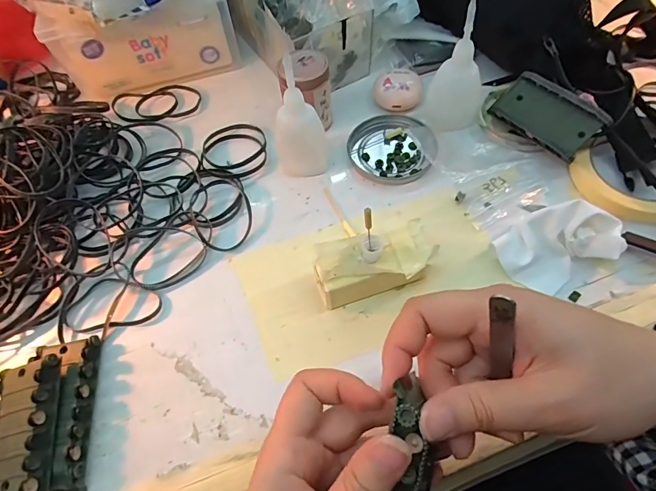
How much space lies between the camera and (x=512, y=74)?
403 millimetres

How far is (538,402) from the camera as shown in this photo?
16.9cm

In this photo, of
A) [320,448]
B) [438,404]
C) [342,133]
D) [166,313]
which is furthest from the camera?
[342,133]

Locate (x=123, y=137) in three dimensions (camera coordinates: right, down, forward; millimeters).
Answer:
(-201, -107, 404)

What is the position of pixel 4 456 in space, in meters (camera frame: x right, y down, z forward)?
(-0.198, 0.129, 0.252)

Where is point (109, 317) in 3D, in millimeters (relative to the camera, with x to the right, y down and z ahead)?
(-164, 54, 308)

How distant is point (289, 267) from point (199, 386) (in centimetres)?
10.7

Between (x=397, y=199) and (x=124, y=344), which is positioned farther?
(x=397, y=199)

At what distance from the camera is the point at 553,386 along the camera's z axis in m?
0.169

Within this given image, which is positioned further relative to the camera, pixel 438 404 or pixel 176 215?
pixel 176 215

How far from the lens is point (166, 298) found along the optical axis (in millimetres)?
319

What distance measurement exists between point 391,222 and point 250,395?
15.6 centimetres

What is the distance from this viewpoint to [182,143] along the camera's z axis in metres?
0.407

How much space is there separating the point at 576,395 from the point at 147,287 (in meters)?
0.289

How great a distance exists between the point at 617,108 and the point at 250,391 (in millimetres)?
364

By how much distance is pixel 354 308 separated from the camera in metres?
0.303

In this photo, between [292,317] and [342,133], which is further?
[342,133]

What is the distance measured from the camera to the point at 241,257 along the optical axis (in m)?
0.333

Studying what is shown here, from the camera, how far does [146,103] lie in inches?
17.32

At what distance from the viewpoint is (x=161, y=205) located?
0.369 metres

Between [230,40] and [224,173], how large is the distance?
0.169m

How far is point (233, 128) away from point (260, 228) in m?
0.124

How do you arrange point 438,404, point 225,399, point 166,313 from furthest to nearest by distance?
point 166,313 → point 225,399 → point 438,404
